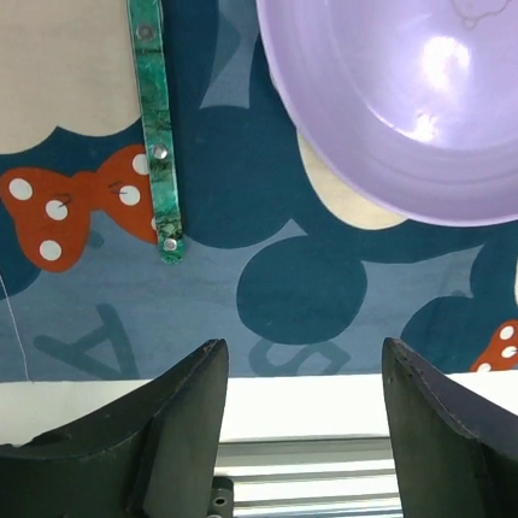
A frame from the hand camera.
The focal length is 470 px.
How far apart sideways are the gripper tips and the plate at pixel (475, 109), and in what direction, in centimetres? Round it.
right by 8 centimetres

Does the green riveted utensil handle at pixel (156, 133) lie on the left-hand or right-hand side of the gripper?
left

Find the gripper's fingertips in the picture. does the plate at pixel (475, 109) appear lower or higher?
higher

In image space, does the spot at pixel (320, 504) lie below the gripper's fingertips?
yes

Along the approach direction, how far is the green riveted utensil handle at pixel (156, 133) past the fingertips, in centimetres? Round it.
10 centimetres

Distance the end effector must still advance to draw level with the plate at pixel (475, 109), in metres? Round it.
0.12 metres

